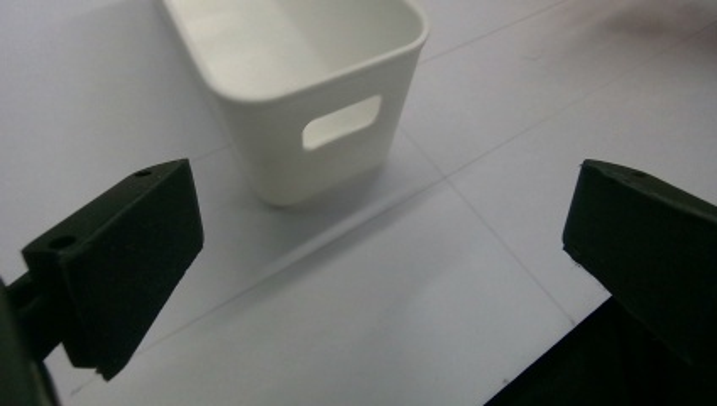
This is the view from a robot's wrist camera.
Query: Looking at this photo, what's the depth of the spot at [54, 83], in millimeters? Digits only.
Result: 254
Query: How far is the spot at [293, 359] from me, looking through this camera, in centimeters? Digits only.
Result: 17.6
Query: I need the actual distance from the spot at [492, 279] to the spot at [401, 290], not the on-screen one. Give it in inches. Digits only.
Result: 2.0
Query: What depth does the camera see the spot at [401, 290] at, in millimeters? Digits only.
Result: 196
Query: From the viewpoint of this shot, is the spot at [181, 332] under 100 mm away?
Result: No
